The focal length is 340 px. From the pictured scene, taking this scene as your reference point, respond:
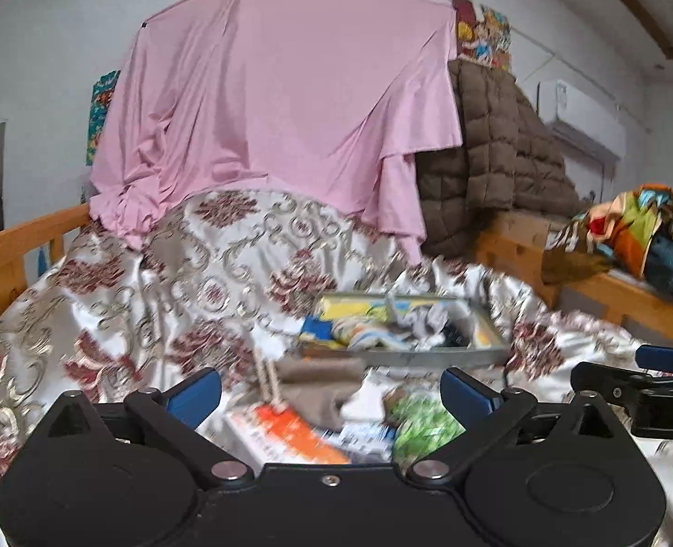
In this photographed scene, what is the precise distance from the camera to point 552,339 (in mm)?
505

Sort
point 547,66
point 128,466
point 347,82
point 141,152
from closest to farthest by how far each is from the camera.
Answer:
point 128,466 → point 141,152 → point 347,82 → point 547,66

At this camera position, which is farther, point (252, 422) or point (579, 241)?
point (579, 241)

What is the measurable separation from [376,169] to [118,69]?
106.0 centimetres

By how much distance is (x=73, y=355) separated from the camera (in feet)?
0.912

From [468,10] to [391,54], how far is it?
0.578m

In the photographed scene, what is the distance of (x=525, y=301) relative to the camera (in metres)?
0.626

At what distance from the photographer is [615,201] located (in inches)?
21.55

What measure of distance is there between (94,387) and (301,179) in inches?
39.19

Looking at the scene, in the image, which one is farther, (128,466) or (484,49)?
(484,49)

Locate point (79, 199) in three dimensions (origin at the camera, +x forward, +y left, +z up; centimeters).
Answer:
(104.4, 99.4, 30.0)

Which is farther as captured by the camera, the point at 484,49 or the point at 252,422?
the point at 484,49

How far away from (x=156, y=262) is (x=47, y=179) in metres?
0.885

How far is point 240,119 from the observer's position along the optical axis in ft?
3.487

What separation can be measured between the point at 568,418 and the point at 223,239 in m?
0.748

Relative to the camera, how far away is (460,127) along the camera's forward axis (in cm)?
91.3

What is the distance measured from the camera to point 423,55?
1.092 metres

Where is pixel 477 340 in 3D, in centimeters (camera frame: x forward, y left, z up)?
(55.6, -24.4, -11.5)

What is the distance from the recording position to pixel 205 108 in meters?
1.050

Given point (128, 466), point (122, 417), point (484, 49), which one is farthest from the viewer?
point (484, 49)

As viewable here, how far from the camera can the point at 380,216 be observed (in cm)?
99.4

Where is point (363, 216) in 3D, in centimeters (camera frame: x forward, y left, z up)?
(113.4, -8.9, 19.0)

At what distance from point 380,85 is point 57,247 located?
3.884 feet
